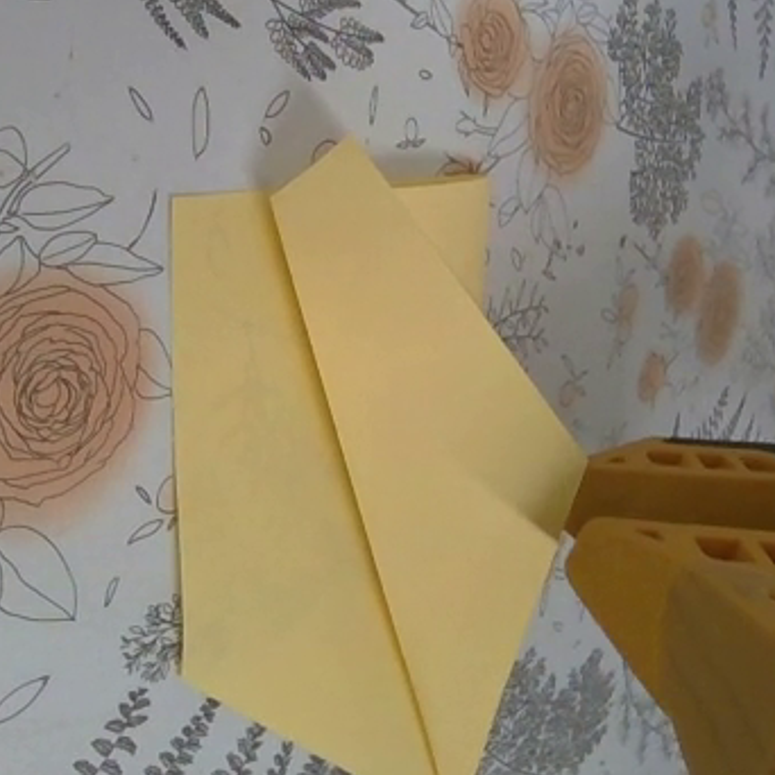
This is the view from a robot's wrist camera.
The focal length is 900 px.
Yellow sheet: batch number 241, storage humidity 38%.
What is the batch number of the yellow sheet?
The yellow sheet's batch number is 241.

How far ahead of the fingertips is the paper seen at column 322, row 488, measured along the gripper's pointing direction? Tell me briefly.
3.8 inches from the fingertips.

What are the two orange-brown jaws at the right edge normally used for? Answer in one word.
Gripping

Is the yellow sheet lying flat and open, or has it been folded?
It has been folded over on itself.

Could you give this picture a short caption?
Yellow paper on a floral surface

